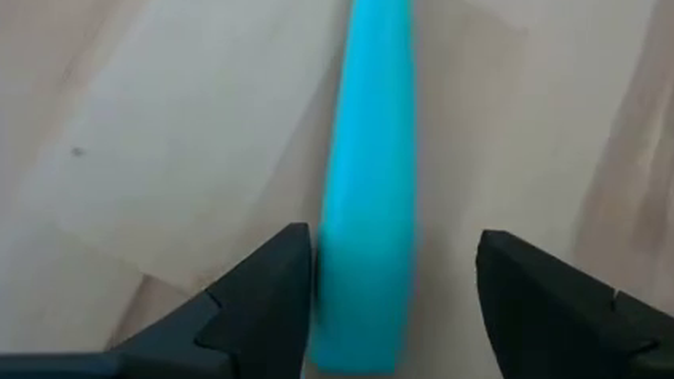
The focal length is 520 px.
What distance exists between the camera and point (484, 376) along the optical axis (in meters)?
0.112

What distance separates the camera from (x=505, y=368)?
9.2 cm

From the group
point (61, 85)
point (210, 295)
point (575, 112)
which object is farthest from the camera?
point (575, 112)

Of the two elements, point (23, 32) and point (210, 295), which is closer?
point (210, 295)

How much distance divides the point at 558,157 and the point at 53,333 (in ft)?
0.377

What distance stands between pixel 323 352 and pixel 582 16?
10.8 cm

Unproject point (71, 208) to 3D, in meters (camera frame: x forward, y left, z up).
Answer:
(0.101, 0.051, -0.004)

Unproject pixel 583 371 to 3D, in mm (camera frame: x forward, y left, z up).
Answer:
(68, -32, -24)

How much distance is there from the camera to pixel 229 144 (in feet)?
0.359

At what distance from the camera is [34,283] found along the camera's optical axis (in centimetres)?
9.8

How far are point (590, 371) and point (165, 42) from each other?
0.323 feet

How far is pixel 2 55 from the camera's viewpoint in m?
0.103

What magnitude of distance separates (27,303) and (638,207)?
136 millimetres

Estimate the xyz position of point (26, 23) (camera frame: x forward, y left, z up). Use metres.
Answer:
(0.105, 0.064, 0.034)

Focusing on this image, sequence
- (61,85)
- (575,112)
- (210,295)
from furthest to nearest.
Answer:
(575,112) → (61,85) → (210,295)

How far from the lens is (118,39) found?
0.108 metres

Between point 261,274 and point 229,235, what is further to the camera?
point 229,235

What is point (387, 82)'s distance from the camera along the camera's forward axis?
4.27 inches

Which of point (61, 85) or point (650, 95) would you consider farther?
point (650, 95)

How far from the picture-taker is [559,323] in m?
0.073

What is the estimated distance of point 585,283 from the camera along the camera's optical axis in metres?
0.077

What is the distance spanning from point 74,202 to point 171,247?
0.067 ft
